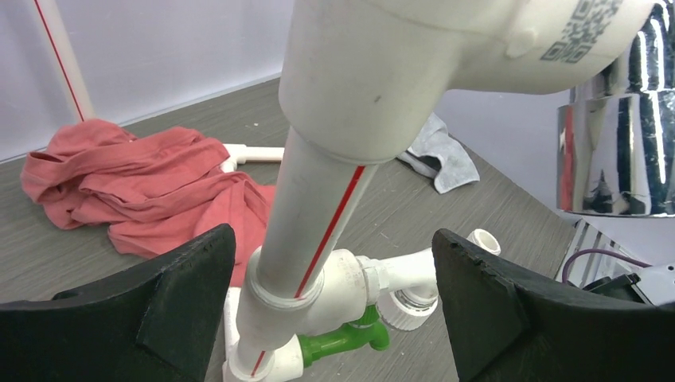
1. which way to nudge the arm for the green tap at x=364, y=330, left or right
Right
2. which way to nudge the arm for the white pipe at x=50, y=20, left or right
Left
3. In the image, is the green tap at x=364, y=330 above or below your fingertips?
Below
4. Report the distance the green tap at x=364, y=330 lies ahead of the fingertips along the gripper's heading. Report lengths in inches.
0.7 in
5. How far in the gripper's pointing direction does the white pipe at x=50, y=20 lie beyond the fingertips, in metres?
0.285 m
